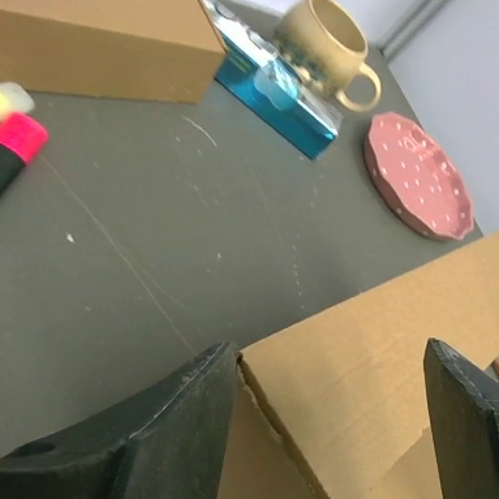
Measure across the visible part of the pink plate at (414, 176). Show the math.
Physical span ≈ 18.8 cm
Edge pixels: (372, 121), (460, 237)
Apparent span = √((460 − 372)² + (237 − 121)²) = 146 px
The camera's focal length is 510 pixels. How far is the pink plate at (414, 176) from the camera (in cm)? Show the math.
Distance = focal length × physical span ÷ apparent span = 510 × 18.8 ÷ 146 = 65.7 cm
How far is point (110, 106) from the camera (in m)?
0.41
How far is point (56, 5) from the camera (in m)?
0.34
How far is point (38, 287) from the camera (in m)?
0.31
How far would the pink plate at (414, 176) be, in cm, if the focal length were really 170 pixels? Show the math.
Distance = focal length × physical span ÷ apparent span = 170 × 18.8 ÷ 146 = 21.9 cm
